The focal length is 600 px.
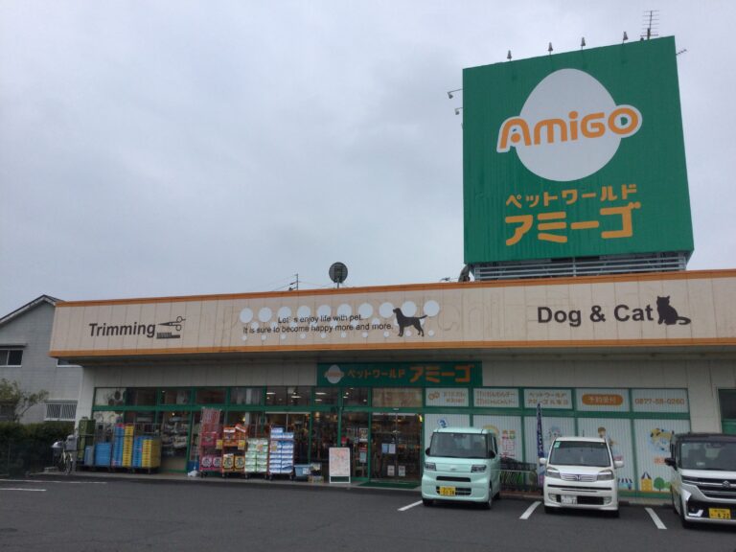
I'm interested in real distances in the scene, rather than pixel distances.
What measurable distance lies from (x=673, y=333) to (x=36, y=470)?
20079 millimetres

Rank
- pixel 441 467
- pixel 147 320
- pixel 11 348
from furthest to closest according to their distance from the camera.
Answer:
1. pixel 11 348
2. pixel 147 320
3. pixel 441 467

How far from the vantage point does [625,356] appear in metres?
16.6

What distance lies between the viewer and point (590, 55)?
22.4m

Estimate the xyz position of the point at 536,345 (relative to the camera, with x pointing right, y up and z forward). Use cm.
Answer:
(450, -186, 1598)

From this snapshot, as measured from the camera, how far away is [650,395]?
1636 centimetres

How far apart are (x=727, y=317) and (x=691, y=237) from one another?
5.85 meters

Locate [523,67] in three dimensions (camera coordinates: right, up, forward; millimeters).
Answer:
(6005, 8038, 23031)

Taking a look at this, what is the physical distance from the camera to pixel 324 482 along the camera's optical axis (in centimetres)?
1781

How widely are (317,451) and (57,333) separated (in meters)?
10.0

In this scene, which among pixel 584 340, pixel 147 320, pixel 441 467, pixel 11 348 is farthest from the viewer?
pixel 11 348

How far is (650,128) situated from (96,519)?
20408mm

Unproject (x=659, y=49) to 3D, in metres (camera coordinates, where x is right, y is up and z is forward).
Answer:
(10.61, 8.24, 21.72)

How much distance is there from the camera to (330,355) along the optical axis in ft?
61.3

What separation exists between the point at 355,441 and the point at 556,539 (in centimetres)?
971

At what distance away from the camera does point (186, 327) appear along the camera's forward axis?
19281mm

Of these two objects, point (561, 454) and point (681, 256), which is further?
point (681, 256)

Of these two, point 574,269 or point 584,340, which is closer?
point 584,340

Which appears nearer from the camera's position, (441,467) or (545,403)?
(441,467)

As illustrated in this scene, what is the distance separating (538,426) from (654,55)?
573 inches

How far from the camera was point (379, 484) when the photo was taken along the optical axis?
17.4 meters

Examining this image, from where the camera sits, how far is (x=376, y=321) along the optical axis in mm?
17594

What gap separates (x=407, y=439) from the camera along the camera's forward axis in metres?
18.2
